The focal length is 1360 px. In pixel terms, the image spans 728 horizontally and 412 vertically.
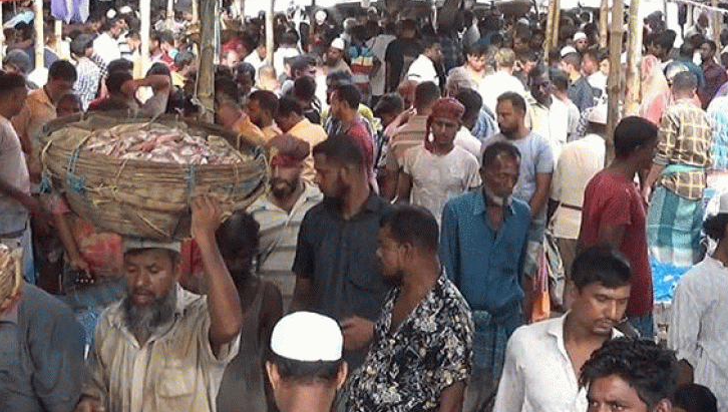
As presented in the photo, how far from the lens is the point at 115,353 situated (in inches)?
179

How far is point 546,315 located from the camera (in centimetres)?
898

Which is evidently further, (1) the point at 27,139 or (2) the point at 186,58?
(2) the point at 186,58

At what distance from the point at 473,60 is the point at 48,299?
9.08 meters

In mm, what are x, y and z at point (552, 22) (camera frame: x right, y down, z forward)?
(2650, -2587, 19066)

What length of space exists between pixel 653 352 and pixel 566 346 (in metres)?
0.63

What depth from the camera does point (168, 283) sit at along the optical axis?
451 centimetres

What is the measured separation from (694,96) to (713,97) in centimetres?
370

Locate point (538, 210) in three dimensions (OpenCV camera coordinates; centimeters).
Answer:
(114, 3, 881)

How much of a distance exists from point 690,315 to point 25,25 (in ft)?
55.5

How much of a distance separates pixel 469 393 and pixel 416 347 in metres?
1.94

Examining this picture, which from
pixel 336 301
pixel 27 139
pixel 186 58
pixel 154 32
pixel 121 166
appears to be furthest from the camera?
pixel 154 32

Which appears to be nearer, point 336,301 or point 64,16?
point 336,301

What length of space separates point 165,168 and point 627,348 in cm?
147

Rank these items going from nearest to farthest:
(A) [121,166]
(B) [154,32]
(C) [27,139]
(A) [121,166] → (C) [27,139] → (B) [154,32]

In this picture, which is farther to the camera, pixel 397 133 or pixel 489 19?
pixel 489 19

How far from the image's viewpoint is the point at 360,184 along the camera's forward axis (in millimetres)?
6137

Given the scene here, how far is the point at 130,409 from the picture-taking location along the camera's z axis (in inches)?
177

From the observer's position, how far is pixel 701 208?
10203mm

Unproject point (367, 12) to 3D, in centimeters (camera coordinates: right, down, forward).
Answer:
(7, -377, 2642)

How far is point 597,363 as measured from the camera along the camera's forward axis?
3877 millimetres

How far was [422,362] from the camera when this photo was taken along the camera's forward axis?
489 centimetres

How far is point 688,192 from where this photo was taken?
33.0 ft
